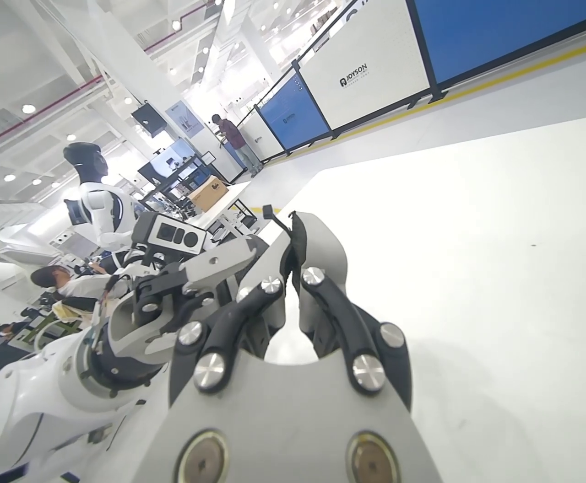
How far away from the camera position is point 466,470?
5.37 inches

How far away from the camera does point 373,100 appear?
2.316 meters

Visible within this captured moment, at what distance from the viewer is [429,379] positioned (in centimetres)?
18.2

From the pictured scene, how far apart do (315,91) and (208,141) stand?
3194 millimetres

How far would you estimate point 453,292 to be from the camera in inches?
8.60

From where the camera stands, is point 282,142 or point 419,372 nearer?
point 419,372

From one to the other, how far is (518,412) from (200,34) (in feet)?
21.184

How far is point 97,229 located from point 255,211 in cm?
164.6

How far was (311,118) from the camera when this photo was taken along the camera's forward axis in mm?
3024

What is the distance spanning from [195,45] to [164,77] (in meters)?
1.131

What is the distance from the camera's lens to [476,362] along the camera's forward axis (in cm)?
17.2

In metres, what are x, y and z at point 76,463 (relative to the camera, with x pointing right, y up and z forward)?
(-1.644, -1.736, 1.463)

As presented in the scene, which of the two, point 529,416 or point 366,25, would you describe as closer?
point 529,416

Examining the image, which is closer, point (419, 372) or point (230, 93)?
point (419, 372)

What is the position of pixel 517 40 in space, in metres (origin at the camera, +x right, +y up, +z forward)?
(1.523, 1.310, 1.407)

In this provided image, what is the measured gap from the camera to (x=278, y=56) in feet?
14.681

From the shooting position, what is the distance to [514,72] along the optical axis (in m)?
1.451
